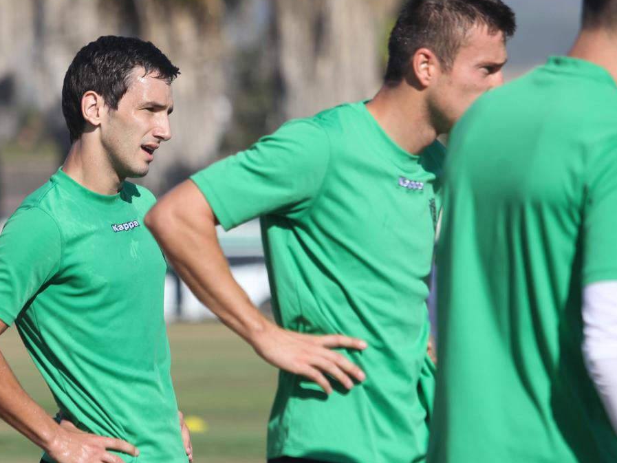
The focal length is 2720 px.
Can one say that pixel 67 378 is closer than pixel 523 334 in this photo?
No

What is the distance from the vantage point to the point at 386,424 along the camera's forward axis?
7.31 metres

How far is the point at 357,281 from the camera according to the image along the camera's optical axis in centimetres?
729

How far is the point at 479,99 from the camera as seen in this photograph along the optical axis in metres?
5.83

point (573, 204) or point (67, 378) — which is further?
point (67, 378)

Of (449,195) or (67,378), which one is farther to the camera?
(67,378)

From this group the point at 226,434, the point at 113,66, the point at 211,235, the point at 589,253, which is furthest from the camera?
the point at 226,434

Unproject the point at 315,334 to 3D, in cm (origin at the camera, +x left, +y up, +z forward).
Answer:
(-2, -28, 728)

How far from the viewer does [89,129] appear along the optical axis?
8.40 metres

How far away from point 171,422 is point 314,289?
1217 mm

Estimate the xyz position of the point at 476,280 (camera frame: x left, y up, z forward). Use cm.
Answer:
(-35, -10, 561)

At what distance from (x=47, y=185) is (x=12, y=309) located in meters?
0.64

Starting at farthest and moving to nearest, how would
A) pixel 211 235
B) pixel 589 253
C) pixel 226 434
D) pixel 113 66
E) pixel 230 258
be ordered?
pixel 230 258, pixel 226 434, pixel 113 66, pixel 211 235, pixel 589 253

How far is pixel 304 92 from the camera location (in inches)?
2179

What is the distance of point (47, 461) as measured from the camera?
8073mm

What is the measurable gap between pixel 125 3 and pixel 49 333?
5137 cm

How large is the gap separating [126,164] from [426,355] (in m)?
1.21

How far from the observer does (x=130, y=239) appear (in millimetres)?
8402

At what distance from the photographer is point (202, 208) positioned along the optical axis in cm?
698

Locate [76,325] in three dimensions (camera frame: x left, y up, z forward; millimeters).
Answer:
(684, -277, 8000)

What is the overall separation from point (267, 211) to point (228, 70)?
56.7 metres

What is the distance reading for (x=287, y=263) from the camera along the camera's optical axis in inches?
290

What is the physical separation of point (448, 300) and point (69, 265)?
2.48 metres
